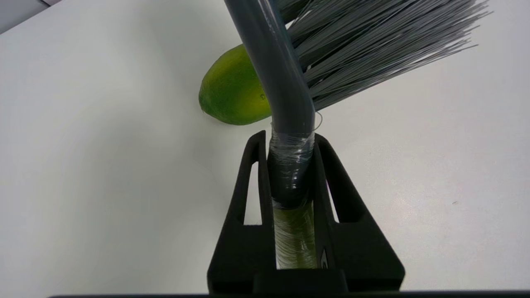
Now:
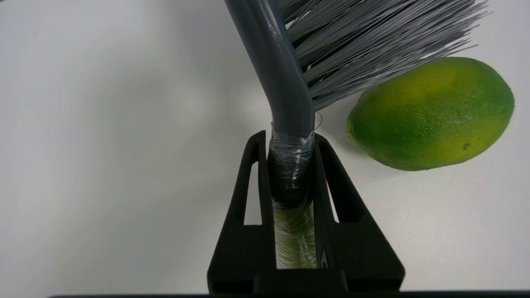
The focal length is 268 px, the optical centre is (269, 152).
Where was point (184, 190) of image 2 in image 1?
[106, 181]
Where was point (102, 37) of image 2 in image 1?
[26, 80]
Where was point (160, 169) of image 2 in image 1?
[86, 170]
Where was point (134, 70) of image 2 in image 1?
[55, 100]
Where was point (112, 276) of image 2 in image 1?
[60, 262]
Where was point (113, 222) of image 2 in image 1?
[55, 219]
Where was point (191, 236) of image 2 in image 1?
[117, 216]
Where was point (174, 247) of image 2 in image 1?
[105, 227]
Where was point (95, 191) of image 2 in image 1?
[37, 199]
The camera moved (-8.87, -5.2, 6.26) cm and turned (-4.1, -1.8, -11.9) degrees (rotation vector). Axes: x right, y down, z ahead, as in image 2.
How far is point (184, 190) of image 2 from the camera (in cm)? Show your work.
Match in image 1: (106, 181)
Lens distortion: small
Corrected for the turn = (106, 181) rotated by (4.1, 1.8, 11.9) degrees = (117, 129)
Parallax in x = 117 − 184 = -67 px
Pixels from centre = 117 − 269 = -152 px
Depth = (focal length × move right − pixels from centre × move ahead) / parallax = (268 × (-8.87) − (-152) × 6.26) / (-67) = (-2377.16 − (-951.52)) / (-67) = -1425.64 / (-67) = 21.3 cm
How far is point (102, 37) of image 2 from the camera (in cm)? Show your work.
Match in image 1: (26, 80)
Lens distortion: small
Corrected for the turn = (26, 80) rotated by (4.1, 1.8, 11.9) degrees = (56, 13)
Parallax in x = 56 − 102 = -46 px
Pixels from centre = 56 − 269 = -213 px
Depth = (focal length × move right − pixels from centre × move ahead) / parallax = (268 × (-8.87) − (-213) × 6.26) / (-46) = (-2377.16 − (-1333.38)) / (-46) = -1043.78 / (-46) = 22.7 cm
